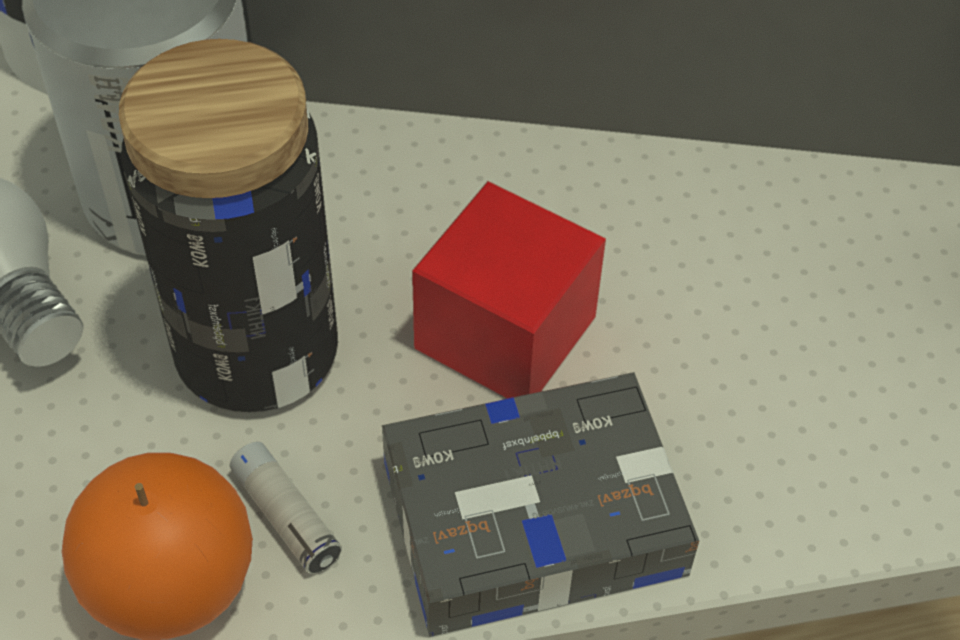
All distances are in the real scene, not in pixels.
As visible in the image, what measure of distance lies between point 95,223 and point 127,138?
14.5 cm

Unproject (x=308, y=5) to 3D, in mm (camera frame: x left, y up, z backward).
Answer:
(68, 124, -595)

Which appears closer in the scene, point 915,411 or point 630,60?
point 915,411

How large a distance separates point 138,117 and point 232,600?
156 millimetres

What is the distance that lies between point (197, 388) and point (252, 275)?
0.253 feet

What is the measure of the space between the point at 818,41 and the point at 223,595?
304mm

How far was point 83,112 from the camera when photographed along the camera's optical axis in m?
0.52

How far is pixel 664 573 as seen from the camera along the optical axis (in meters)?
0.50

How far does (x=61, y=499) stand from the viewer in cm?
52.5

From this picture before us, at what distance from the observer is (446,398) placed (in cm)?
55.2

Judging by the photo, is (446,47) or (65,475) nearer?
(65,475)

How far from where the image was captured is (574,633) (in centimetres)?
50.2

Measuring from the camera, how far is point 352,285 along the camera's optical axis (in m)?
0.58

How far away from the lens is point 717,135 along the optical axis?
0.63 metres

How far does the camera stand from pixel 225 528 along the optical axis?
0.47 m

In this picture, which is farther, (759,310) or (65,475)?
(759,310)

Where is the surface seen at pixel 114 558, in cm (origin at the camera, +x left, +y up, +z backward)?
(11.1, -7.2, -45.6)
